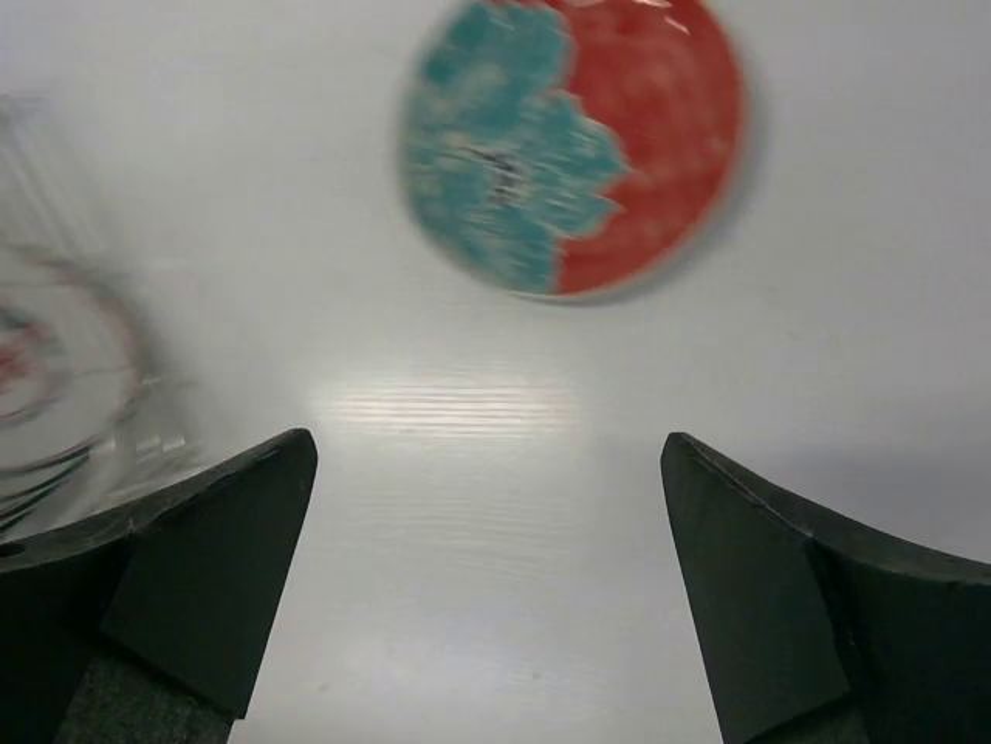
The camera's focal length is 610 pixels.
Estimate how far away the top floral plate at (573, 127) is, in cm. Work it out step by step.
Actual size ≈ 19.8 cm
Opposite edges: (401, 148), (739, 148)
Size in the image = 739 − 401 = 338 px
Distance = focal length × actual size / size in the image = 610 × 19.8 / 338 = 35.7 cm
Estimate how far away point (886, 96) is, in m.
0.33
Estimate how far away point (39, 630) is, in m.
0.07
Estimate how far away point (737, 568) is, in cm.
10.0
